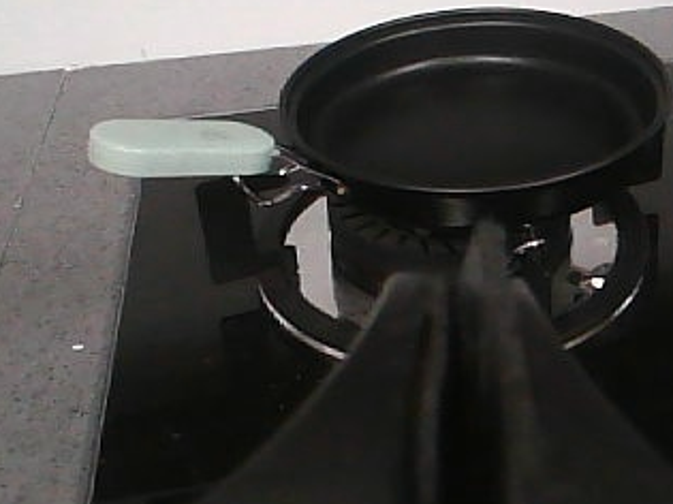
Input: Along its longest axis, how long is the pale green handle?
Output: approximately 0.065 m
Input: From the camera, how far is the pale green handle?
Output: approximately 0.352 m
